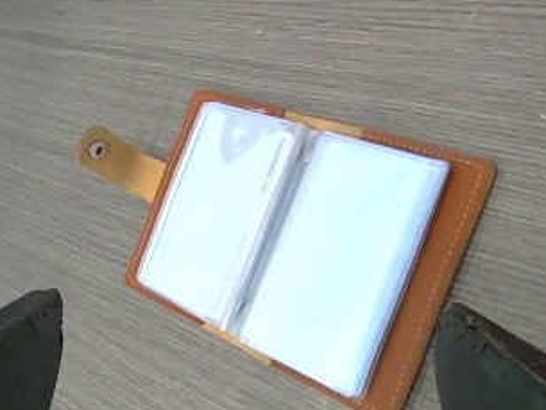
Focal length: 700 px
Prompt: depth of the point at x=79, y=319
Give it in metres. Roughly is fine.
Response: ~0.36 m.

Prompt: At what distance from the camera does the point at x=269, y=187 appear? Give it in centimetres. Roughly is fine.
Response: ~30 cm.

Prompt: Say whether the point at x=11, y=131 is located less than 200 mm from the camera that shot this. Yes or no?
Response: No.

